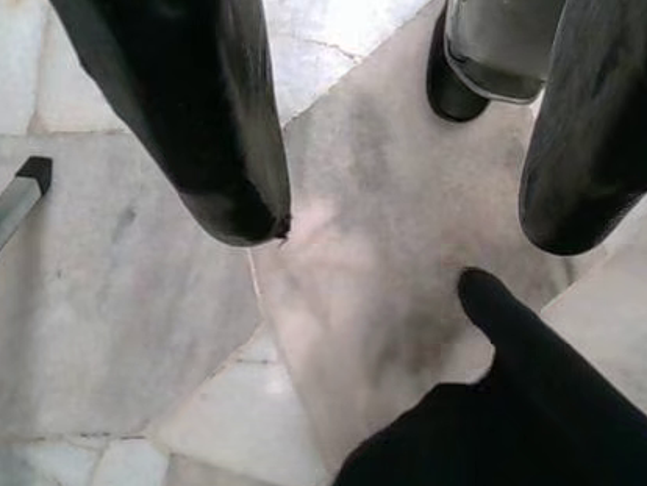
Q: which is nearer, the spot at pixel [355, 411] or the spot at pixel [61, 0]
Tell me briefly.
A: The spot at pixel [61, 0] is the nearer one.
Q: Compute the depth of the spot at pixel [605, 286] in camera coordinates. Roughly is fine. Tell me briefly.
A: Somewhere near 24 in.
Q: what depth is the spot at pixel [396, 61] at
Roughly is fine. Tell me briefly.
A: Depth: 24 in.
